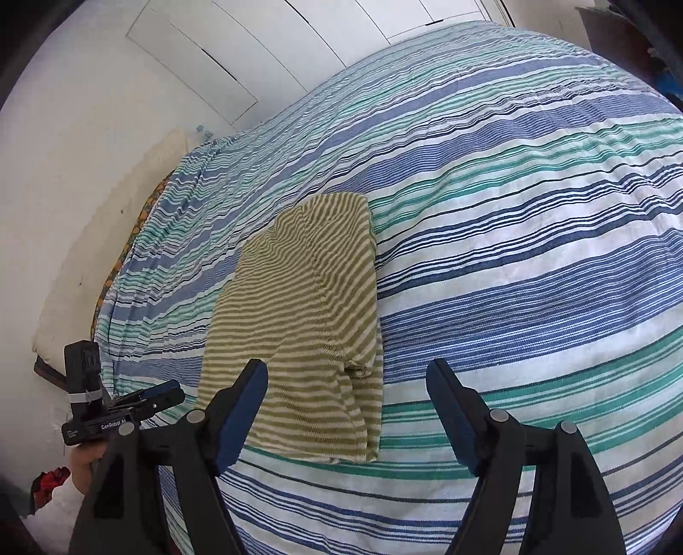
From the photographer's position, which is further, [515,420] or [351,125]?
[351,125]

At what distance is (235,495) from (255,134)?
1512 mm

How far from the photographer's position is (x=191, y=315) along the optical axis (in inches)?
18.06

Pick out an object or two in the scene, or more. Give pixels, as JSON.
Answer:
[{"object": "garment", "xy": [307, 308]}, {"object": "pale cushion", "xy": [107, 256]}]

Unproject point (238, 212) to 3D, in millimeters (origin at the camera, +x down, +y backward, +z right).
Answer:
(-197, -585, -260)

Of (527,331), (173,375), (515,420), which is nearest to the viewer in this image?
(515,420)

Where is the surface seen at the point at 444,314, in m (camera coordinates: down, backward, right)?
(0.014, -0.165, 0.066)

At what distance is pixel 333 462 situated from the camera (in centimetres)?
15.3

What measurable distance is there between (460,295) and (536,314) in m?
0.054

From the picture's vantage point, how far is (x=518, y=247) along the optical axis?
0.492ft

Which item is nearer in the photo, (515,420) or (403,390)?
(515,420)

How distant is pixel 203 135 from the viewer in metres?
1.694

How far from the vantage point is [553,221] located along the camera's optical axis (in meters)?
0.136

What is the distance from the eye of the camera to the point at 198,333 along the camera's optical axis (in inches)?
15.54

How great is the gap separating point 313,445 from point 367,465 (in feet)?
0.141

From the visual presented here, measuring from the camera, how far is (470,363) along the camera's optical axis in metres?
0.139

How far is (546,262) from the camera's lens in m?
0.132

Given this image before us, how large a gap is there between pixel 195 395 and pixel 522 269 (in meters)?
0.391
